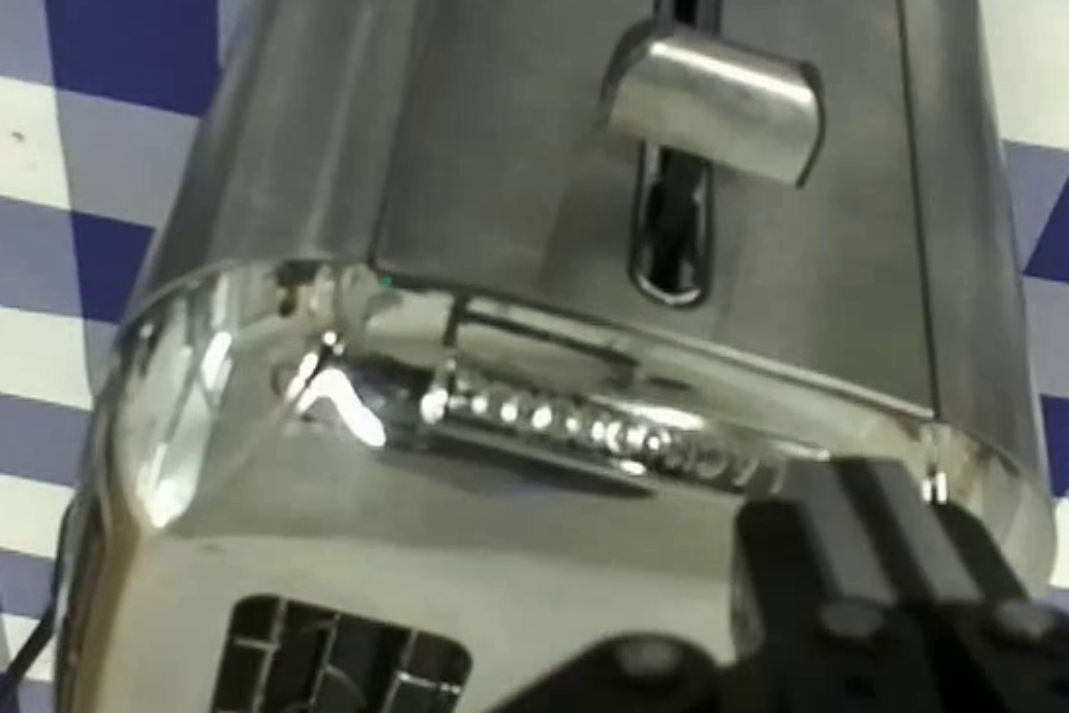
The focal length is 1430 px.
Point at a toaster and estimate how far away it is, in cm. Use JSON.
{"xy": [585, 265], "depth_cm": 19.7}
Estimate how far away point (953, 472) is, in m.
0.20
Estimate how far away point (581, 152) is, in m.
0.21
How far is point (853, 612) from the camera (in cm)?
13.0
